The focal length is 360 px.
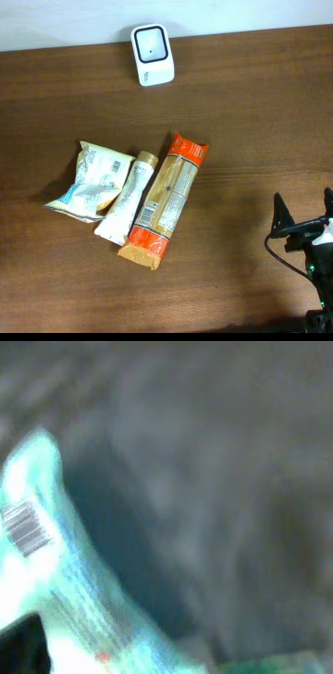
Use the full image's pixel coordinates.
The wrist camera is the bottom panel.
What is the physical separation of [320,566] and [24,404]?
0.501ft

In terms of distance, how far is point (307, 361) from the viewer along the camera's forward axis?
0.476 ft

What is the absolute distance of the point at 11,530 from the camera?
144 mm

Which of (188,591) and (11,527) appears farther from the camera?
(188,591)

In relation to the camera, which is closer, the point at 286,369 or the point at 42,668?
the point at 42,668

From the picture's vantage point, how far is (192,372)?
15.0 cm

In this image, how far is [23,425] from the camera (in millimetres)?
162

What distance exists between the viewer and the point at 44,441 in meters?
0.16

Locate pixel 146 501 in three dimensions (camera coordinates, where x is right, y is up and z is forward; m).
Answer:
(-0.008, 0.003, 0.163)

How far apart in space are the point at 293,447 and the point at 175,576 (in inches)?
3.17

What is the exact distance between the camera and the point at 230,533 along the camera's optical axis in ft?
0.53

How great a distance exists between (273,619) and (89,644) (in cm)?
8.6

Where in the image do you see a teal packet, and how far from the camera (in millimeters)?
[52, 598], 144 millimeters

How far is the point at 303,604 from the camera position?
0.17m

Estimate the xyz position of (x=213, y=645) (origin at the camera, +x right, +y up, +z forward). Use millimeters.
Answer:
(23, -68, 173)

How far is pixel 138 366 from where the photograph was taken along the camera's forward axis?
0.15 meters

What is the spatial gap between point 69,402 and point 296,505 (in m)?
0.11

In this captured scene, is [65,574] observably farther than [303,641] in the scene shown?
No
